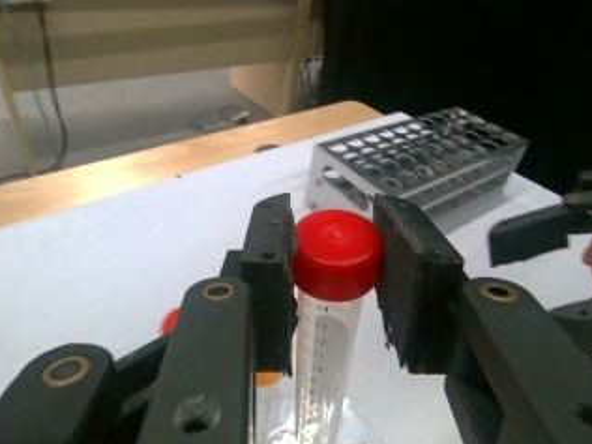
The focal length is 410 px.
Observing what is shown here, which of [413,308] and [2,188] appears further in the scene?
[2,188]

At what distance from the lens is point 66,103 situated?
6.633 ft

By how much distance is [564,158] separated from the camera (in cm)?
103.0

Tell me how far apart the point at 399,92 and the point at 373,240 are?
140.0 centimetres

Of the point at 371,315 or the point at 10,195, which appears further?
the point at 10,195

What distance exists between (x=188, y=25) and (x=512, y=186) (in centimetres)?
138.3

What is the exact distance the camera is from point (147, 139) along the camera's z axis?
1845 mm

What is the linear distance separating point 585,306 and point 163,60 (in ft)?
5.39

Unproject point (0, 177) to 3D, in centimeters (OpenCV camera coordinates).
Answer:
(-111.5, -17.0, 150.9)

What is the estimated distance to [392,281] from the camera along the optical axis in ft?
0.31

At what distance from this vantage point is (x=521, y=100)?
1.08 metres

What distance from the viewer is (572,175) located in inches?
40.44

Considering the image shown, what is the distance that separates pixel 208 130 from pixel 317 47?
64.1 cm

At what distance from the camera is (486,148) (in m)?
0.44

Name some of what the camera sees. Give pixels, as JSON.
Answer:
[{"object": "clear graduated tube", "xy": [323, 343]}]

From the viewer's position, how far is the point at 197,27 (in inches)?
60.53

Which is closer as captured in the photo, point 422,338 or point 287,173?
point 422,338

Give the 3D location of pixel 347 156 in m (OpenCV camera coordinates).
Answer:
(0.049, -0.062, 0.389)
